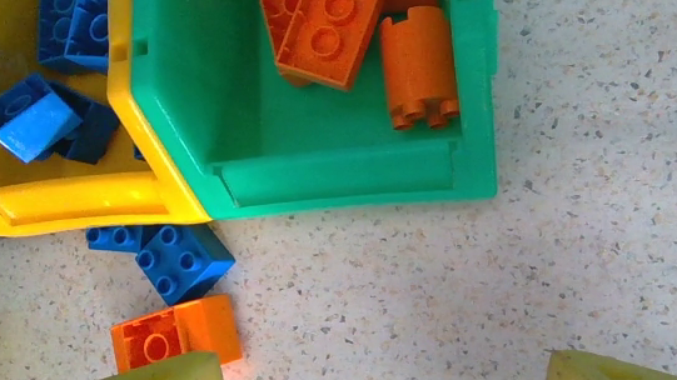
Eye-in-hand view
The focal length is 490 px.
### Relative to the yellow bin near <61, 204>, tell me if the loose blue lego near <175, 255> is right or left in the image.
Right

### The loose blue lego near <175, 255> doesn't move. Which direction in the frame, up or down, does the loose orange lego near <175, 333> have to travel to reach it?
Up

### Up or down: where is the green bin near <351, 184> in the image relative to the loose blue lego near <175, 255>?
Up

